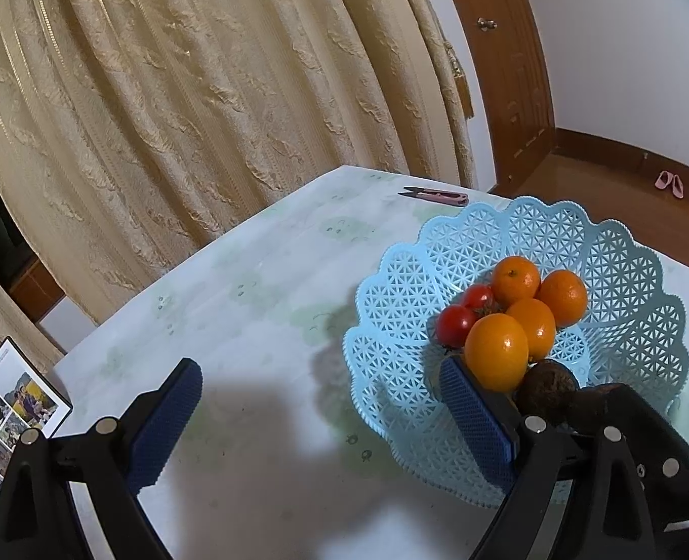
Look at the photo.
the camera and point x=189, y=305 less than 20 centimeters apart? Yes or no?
No.
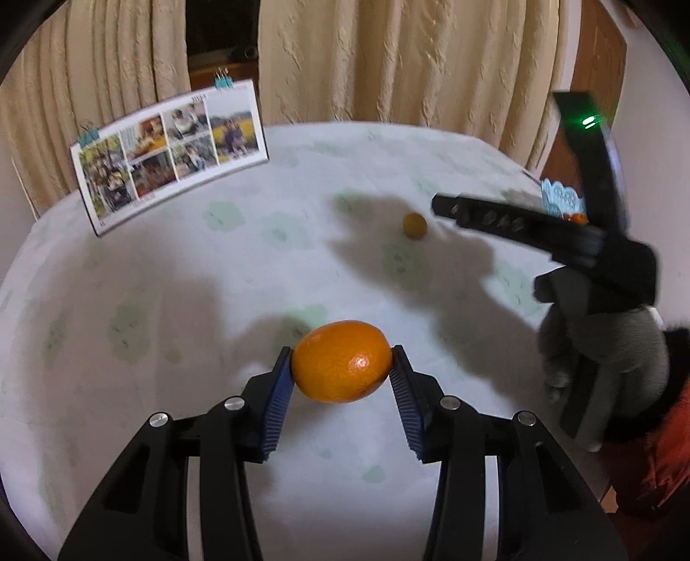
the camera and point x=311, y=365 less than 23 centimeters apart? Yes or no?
Yes.
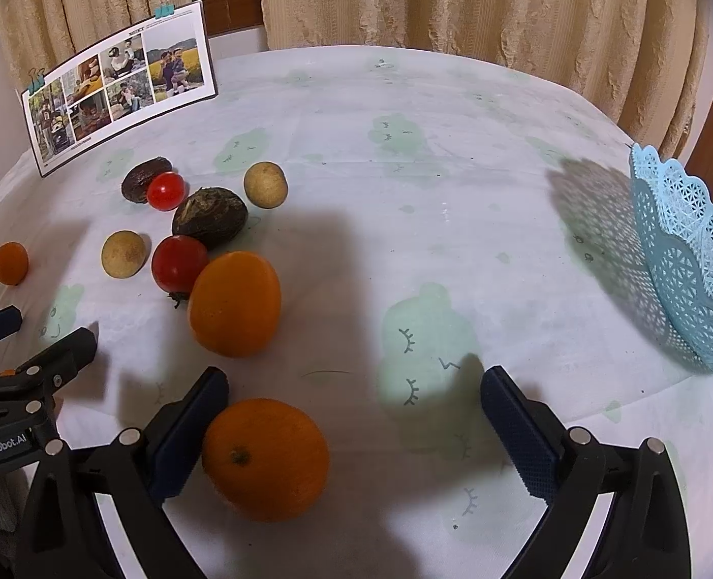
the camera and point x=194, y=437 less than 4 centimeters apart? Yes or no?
No.
